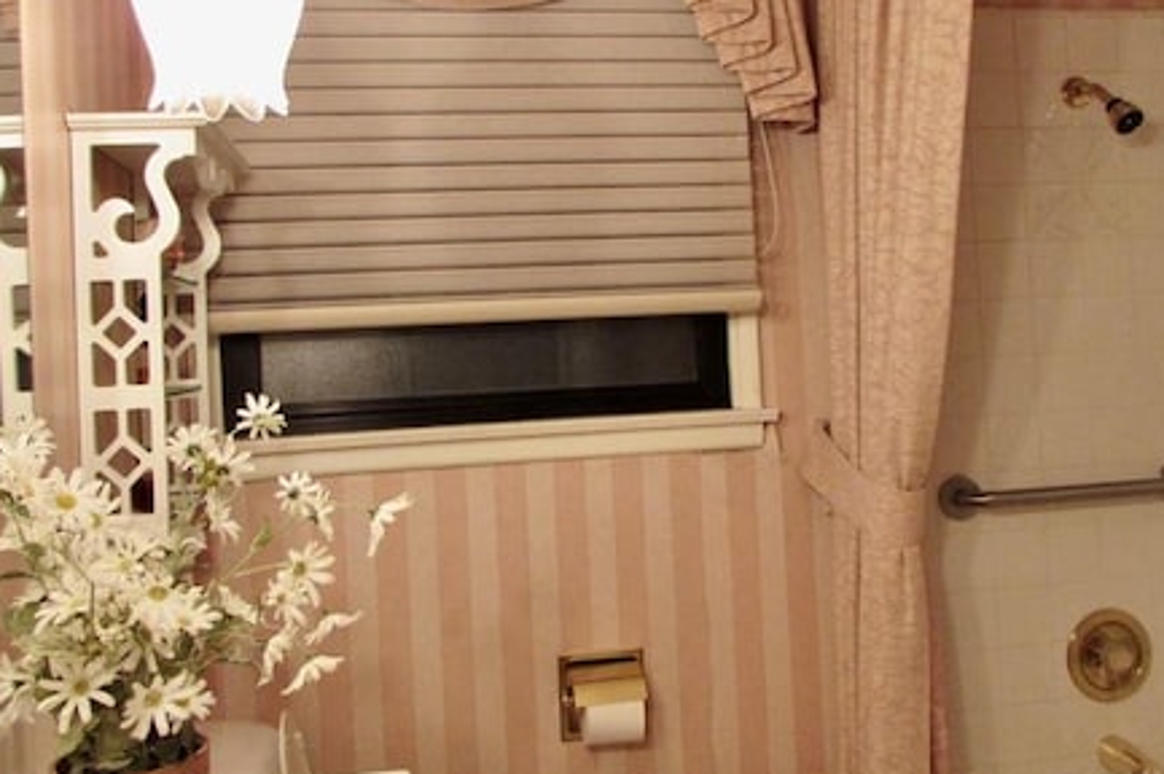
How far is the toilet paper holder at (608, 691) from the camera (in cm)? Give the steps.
Edges: (603, 652), (603, 746)
Real span ≈ 16.7 cm
Span in pixels = 746 − 652 = 94 px
Focal length ≈ 1060 px
Depth = focal length × real span / span in pixels = 1060 × 16.7 / 94 = 188.3 cm
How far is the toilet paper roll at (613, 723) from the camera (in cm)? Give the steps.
Edges: (580, 724), (647, 724)
Real span ≈ 11.3 cm
Span in pixels = 647 − 580 = 67 px
Depth = focal length × real span / span in pixels = 1060 × 11.3 / 67 = 178.8 cm
